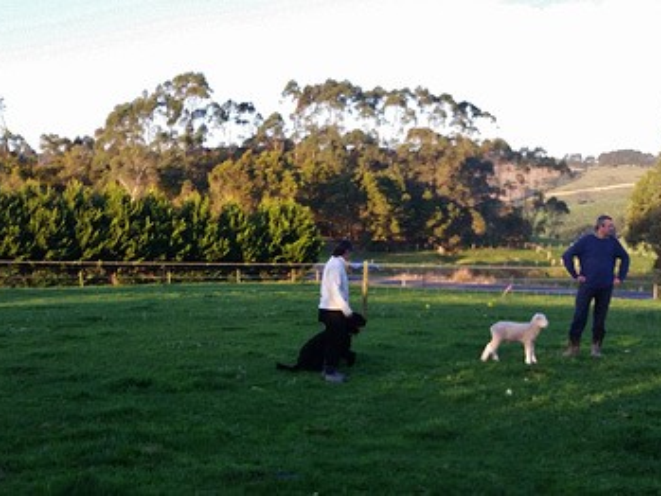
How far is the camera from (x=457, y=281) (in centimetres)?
4868

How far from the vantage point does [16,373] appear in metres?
11.4

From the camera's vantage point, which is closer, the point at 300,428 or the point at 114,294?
the point at 300,428

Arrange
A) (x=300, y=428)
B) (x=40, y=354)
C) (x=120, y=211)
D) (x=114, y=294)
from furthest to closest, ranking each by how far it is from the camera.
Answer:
(x=120, y=211)
(x=114, y=294)
(x=40, y=354)
(x=300, y=428)

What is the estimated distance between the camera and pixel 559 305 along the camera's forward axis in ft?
90.9

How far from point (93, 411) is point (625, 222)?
2286 inches

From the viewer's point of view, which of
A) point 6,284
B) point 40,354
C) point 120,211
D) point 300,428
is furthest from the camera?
point 120,211

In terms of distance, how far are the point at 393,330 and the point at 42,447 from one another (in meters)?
10.8

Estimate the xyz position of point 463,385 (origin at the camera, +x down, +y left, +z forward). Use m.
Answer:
(1.72, -1.66, 10.91)

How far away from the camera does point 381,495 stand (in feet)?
20.8

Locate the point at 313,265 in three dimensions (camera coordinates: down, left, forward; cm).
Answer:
(108, 103, 5165)

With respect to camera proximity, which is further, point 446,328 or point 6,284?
point 6,284

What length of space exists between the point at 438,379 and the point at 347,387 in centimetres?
132

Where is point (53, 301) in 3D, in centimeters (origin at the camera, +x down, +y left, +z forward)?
(167, 853, 2648)

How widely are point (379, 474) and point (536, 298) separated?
27109mm

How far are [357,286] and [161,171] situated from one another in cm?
4201

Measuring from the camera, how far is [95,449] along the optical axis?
750cm

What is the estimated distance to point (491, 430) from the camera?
8.54 m

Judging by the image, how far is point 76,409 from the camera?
29.8ft

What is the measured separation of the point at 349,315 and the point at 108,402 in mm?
3201

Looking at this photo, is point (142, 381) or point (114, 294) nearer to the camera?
point (142, 381)

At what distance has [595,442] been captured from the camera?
8086 mm

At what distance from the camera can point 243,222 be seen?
54.2 metres
